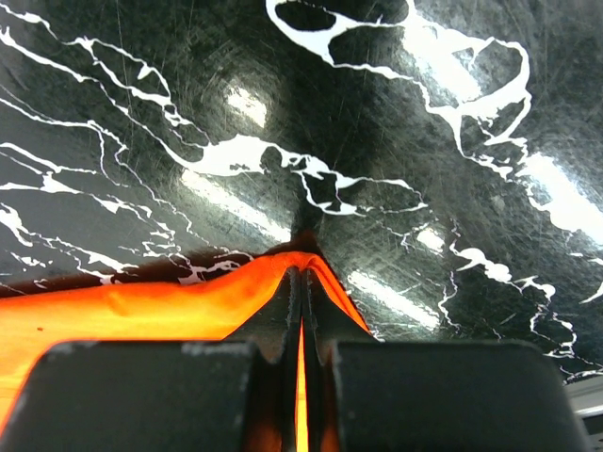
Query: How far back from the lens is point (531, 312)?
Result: about 168mm
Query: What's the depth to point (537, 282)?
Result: about 153mm
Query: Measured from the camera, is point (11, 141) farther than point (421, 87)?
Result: yes
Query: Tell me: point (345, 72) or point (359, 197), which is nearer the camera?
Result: point (345, 72)
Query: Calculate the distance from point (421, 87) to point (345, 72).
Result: about 21mm
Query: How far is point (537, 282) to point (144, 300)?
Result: about 171mm
